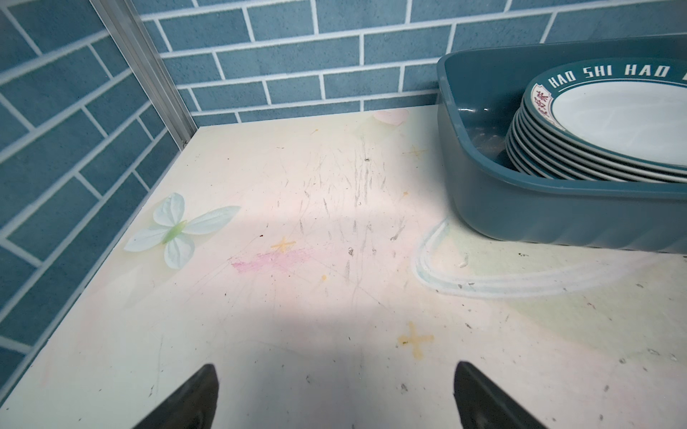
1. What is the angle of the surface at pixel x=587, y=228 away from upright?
14 deg
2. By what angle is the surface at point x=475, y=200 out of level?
80 deg
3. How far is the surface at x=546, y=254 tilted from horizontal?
0 deg
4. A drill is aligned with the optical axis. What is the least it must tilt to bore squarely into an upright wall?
45 deg
